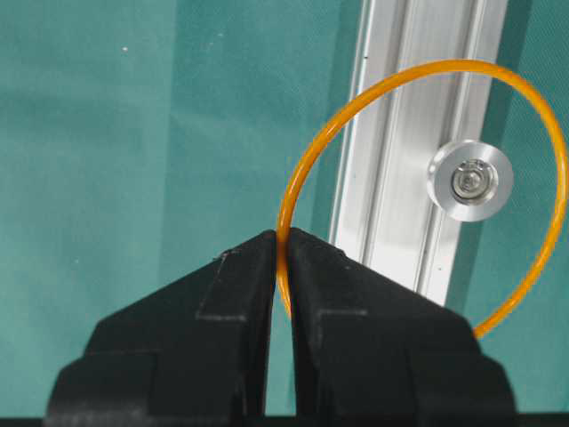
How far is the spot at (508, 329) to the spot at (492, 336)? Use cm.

1.0 cm.

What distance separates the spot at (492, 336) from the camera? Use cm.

31.9 cm.

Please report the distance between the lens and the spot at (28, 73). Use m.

0.273 m.

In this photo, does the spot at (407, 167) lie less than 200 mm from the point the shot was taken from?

No.

